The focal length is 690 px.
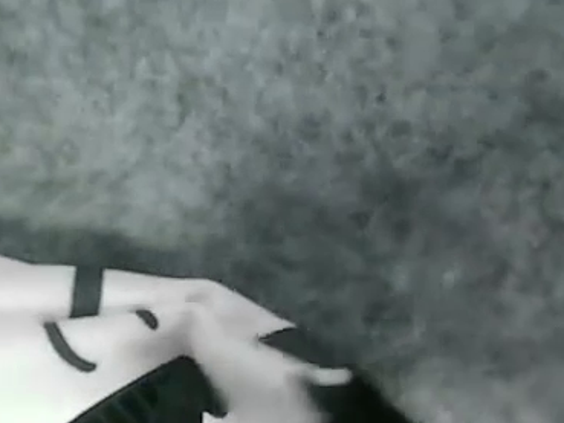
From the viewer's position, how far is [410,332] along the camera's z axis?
12.1cm

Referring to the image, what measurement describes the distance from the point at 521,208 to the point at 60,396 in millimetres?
84

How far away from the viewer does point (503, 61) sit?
0.348 ft

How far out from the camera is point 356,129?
0.357 feet

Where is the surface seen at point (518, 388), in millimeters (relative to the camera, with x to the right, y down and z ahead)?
(43, 32, 125)

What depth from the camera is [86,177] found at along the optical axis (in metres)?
0.110

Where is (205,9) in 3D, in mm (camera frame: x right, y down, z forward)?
(-11, -29, 102)

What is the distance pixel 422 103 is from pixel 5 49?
0.063m

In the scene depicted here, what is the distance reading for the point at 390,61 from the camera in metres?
0.106

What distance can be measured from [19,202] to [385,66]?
0.203ft

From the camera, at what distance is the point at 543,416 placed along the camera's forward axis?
128mm

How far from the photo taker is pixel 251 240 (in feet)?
0.376

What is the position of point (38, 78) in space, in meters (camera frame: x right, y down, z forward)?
(-0.037, -0.020, 0.105)

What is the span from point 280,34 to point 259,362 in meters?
0.053

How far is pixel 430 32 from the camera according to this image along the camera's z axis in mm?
104

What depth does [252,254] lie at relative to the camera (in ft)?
0.379

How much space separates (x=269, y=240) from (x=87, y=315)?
33 mm
